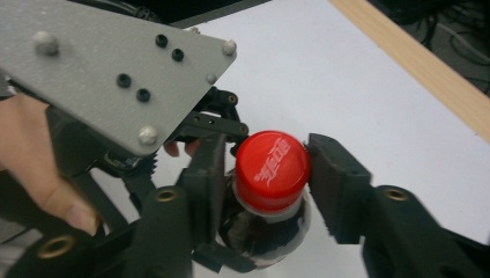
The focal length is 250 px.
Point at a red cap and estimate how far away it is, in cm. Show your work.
Position in the image: (273, 169)
Opposite edges: (273, 131), (273, 212)
Span in pixels = 212 − 131 = 81 px
Actual span ≈ 3.5 cm
Depth = focal length × actual span ÷ span in pixels = 250 × 3.5 ÷ 81 = 10.8 cm
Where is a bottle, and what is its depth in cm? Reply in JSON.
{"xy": [266, 216], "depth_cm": 11.5}
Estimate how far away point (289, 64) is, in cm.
41.2
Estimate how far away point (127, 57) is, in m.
0.067
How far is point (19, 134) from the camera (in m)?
0.119
